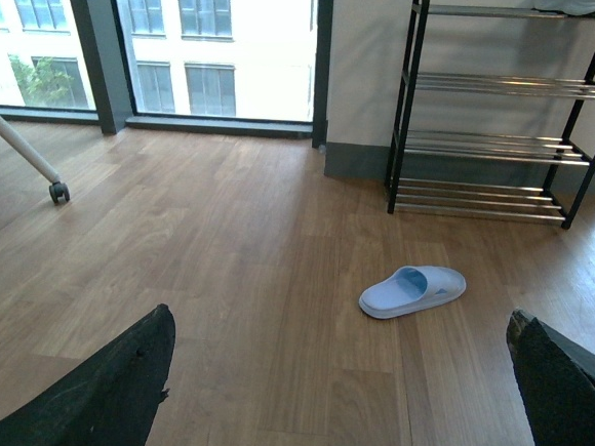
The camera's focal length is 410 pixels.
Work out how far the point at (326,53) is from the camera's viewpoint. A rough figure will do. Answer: ~61 in
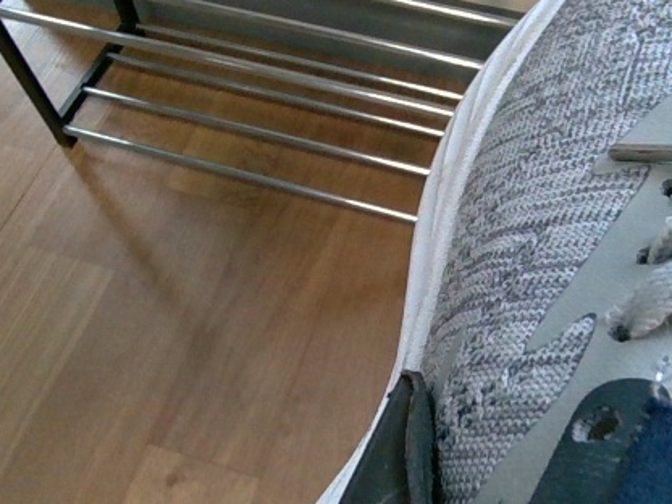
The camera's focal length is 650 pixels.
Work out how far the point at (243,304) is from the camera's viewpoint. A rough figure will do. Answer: ~28 in
